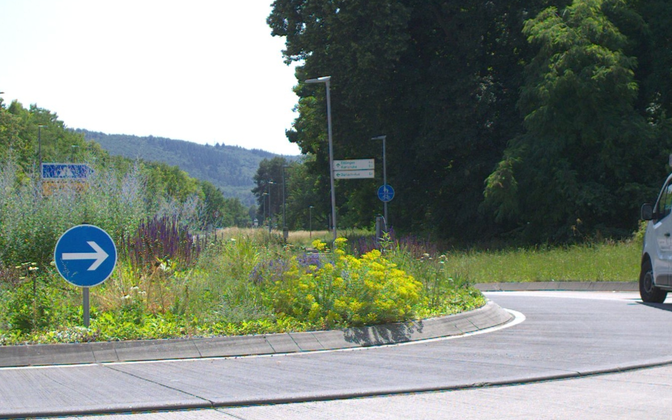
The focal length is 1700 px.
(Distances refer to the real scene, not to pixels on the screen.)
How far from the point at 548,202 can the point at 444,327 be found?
126 feet

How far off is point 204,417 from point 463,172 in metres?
56.1

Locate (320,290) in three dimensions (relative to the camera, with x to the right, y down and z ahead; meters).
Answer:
(-0.16, 0.79, 16.78)

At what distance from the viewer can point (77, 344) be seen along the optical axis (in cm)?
1558

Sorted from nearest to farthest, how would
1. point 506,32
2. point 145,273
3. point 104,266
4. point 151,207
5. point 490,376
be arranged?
point 490,376, point 104,266, point 145,273, point 151,207, point 506,32

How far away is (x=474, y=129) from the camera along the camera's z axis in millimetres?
62175

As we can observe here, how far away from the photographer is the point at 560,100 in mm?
54828

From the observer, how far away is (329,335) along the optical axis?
16227mm

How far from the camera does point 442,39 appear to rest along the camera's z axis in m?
69.5

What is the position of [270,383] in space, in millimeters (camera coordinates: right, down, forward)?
(-514, 1361, 13445)

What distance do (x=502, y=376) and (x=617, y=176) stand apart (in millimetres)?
41789

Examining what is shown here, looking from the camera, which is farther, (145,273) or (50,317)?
(145,273)

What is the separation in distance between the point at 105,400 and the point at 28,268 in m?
6.62

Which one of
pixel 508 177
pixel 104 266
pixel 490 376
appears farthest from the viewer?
pixel 508 177

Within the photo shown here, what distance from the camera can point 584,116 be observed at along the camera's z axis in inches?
2184

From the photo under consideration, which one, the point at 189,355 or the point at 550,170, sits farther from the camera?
the point at 550,170

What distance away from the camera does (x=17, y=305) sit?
17237 mm

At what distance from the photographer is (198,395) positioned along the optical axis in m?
12.7

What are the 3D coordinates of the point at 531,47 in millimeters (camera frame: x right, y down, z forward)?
(7334, -6064, 64195)

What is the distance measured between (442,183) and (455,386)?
5266 centimetres

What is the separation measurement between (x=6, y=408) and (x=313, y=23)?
53.9 meters

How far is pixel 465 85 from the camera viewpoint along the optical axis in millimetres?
62584
